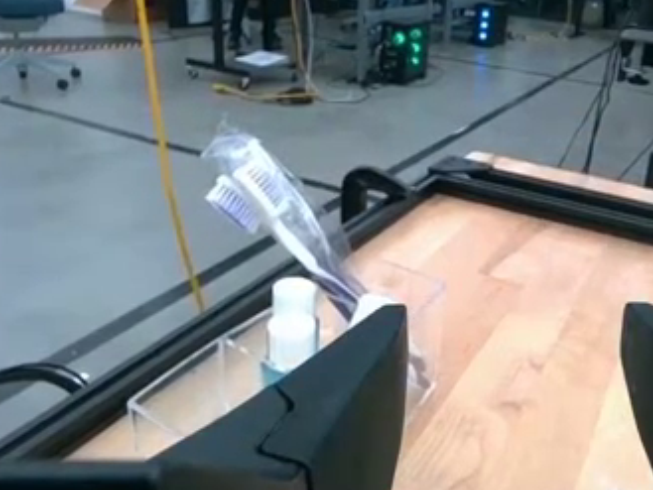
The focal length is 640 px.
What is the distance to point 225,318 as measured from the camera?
0.48 metres

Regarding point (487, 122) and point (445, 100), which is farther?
point (445, 100)

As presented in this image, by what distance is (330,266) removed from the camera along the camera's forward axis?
34.4 centimetres

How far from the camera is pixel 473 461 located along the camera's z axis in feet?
1.21

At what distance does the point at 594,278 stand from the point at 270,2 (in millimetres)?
4195

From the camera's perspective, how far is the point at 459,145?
345.6cm

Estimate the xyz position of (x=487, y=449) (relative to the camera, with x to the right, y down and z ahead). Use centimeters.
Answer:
(9.5, 12.1, 37.5)

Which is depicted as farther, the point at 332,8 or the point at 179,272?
the point at 332,8

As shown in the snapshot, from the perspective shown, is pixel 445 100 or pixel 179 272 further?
pixel 445 100

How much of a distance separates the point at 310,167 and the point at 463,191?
7.940ft

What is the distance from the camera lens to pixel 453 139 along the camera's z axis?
138.88 inches

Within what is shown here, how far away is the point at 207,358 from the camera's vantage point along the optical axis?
17.90 inches

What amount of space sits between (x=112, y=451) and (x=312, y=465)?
13.98 inches

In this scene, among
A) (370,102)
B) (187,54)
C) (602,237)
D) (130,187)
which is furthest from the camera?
(187,54)

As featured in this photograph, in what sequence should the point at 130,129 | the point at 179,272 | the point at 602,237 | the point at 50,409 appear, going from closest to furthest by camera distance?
the point at 50,409
the point at 602,237
the point at 179,272
the point at 130,129

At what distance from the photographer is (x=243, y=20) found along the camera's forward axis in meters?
4.80

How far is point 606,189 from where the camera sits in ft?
2.39

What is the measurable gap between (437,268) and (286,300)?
0.896ft

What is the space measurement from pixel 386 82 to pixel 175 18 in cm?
175.3

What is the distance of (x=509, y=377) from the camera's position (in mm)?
433

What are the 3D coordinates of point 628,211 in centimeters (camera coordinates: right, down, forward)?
(33.2, -3.7, 66.4)

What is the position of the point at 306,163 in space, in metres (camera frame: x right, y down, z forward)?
(-0.084, -0.395, 3.167)

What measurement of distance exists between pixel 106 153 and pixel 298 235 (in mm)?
3092
